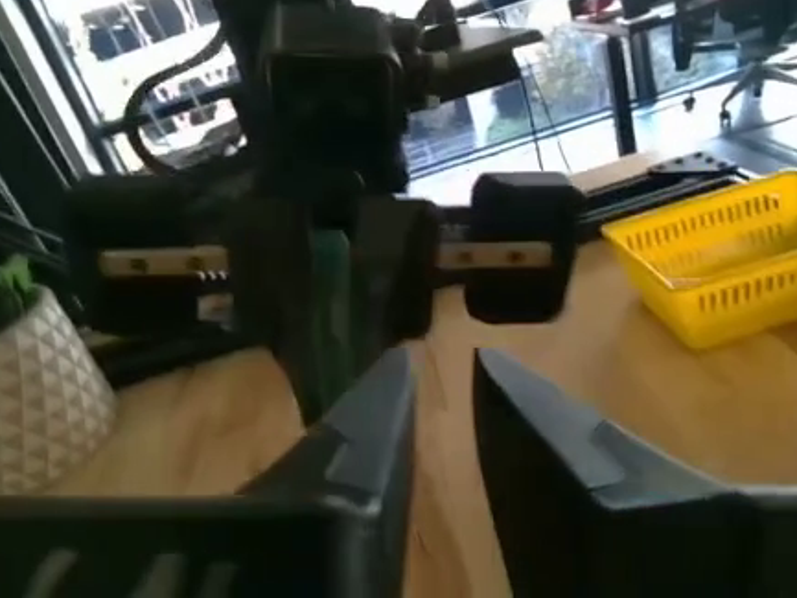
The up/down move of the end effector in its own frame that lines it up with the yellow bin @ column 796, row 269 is 7 cm down.
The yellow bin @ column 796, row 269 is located 34 cm from the end effector's fingertips.
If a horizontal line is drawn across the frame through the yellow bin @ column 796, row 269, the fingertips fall below it.
